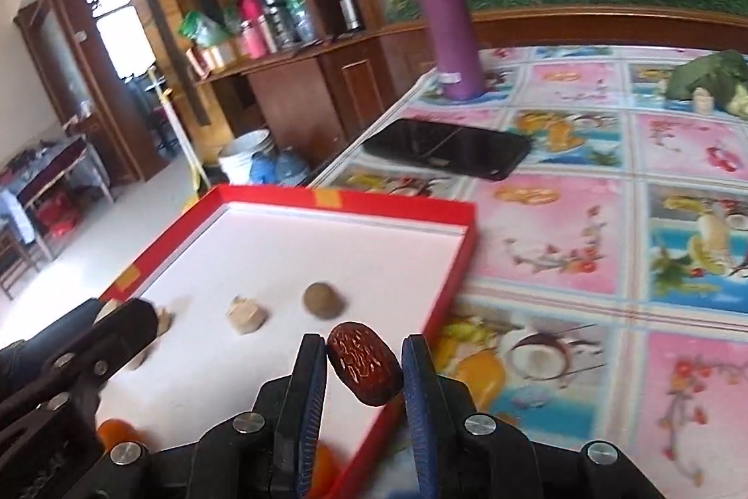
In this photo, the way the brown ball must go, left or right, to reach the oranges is left.
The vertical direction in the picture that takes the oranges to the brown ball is up.
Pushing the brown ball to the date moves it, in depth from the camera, closer
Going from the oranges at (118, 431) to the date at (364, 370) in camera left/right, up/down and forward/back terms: 14.0 cm right, 7.1 cm up and 7.0 cm back.
